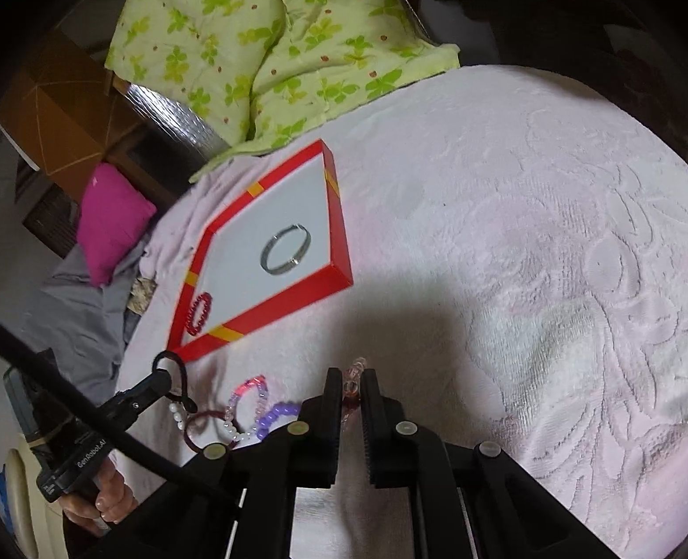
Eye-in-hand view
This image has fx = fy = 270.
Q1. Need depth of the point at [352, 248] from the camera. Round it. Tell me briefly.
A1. Around 24cm.

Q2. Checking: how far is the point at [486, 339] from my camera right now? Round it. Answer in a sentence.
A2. The depth is 14cm.

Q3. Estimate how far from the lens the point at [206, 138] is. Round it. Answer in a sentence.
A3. I'd say 86cm.

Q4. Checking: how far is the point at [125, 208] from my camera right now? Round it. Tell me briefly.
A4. 65cm or so.

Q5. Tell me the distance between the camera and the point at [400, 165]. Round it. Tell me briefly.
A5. Approximately 28cm.

